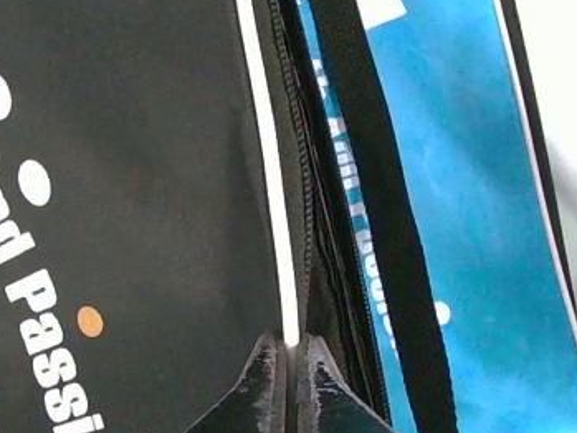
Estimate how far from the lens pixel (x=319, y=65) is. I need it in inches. Around 10.5 in.
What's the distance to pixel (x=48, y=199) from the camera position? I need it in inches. Around 7.2 in.
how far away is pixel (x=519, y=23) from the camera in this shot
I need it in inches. Around 11.8 in.
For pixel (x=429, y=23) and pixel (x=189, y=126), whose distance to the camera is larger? Pixel (x=429, y=23).
